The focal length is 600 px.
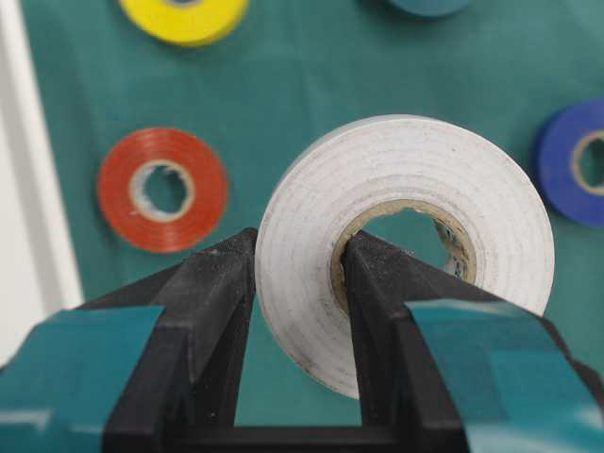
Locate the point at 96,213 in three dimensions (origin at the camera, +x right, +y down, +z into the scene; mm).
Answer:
(-125, -5, 381)

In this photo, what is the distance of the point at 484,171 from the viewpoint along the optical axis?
0.447 feet

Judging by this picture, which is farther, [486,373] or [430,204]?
[430,204]

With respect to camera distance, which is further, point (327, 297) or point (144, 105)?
point (144, 105)

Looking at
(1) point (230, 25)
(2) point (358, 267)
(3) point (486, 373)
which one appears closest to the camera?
(3) point (486, 373)

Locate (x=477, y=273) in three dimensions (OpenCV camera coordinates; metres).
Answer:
(0.043, 0.012, 0.142)

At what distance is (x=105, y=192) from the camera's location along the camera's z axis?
36.1 cm

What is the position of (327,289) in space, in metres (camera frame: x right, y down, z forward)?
(0.008, 0.016, 0.144)

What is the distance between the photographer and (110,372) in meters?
0.08

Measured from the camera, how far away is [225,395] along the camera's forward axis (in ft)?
0.42

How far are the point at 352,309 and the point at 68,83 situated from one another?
302 mm

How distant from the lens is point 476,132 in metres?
0.38

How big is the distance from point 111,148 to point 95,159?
0.040 ft

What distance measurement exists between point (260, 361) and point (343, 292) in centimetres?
25.7

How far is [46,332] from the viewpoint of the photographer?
86 mm

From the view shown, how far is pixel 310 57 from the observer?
370mm

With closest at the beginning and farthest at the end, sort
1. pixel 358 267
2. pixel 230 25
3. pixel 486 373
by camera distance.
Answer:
pixel 486 373 → pixel 358 267 → pixel 230 25

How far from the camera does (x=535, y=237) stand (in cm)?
14.0

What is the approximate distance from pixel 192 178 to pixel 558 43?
9.40 inches

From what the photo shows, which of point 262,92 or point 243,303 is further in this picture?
point 262,92

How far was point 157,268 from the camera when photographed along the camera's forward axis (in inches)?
15.10
